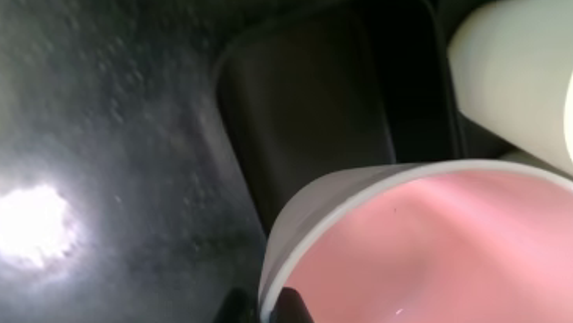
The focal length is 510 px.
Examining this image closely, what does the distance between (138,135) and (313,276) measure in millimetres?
96

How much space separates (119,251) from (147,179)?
3.5 cm

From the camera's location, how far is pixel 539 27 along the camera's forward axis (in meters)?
0.18

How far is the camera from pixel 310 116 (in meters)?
0.23

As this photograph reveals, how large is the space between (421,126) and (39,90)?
15.4cm

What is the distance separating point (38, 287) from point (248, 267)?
9.5 centimetres

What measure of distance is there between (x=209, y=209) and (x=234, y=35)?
77 millimetres

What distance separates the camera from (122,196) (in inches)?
8.32

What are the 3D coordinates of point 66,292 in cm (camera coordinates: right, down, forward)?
(-9.7, 5.8, 21.4)

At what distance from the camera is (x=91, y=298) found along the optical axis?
0.22 metres

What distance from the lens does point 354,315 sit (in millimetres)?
160

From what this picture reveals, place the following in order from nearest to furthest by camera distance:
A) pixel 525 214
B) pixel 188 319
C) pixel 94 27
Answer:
pixel 525 214 → pixel 94 27 → pixel 188 319

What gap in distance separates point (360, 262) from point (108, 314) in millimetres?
126

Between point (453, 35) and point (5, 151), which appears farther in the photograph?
point (453, 35)

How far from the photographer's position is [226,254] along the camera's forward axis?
9.27 inches

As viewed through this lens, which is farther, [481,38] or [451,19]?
[451,19]

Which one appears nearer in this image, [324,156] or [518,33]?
[518,33]

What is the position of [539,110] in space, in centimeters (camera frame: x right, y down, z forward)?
(8.2, -1.7, 17.4)

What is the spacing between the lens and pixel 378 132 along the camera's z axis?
0.24 m

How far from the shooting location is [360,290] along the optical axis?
0.16 meters

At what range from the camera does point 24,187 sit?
0.644 ft

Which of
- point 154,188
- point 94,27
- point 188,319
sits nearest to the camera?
point 94,27

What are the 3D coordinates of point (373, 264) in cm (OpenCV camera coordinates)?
(2.7, 3.2, 16.4)
